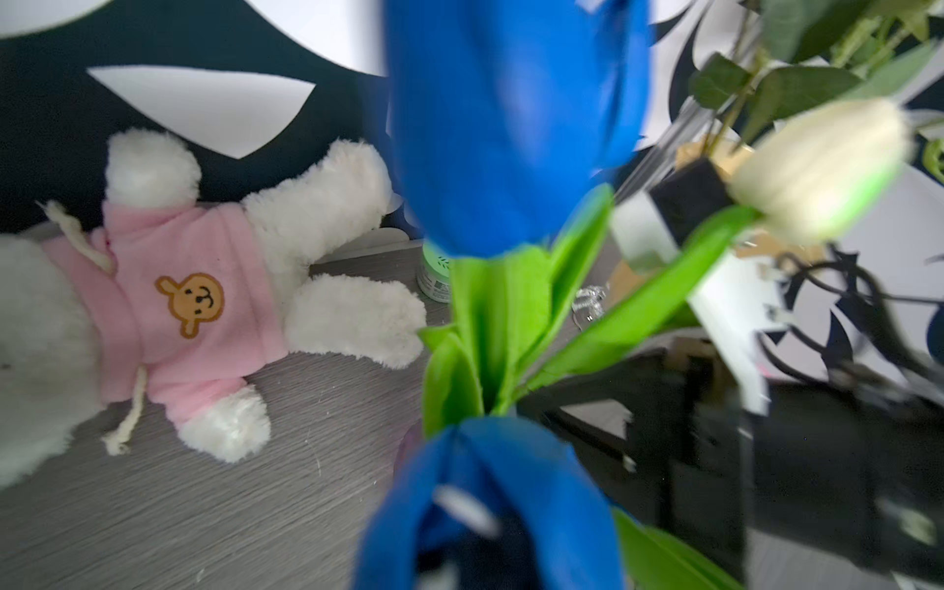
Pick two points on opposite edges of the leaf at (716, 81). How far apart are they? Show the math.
True size ≈ 2.6 cm
Edge pixels: (703, 68), (731, 95)
Size in pixels = √((731 - 703)² + (95 - 68)²) = 39 px
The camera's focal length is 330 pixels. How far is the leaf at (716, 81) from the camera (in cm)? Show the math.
Distance from the camera = focal length · true size / size in pixels = 330 · 2.6 / 39 = 22.0 cm
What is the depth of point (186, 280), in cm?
21.6
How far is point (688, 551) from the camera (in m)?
0.11
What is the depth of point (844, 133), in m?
0.09
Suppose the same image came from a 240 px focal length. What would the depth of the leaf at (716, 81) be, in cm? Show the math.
Distance from the camera = focal length · true size / size in pixels = 240 · 2.6 / 39 = 16.0 cm
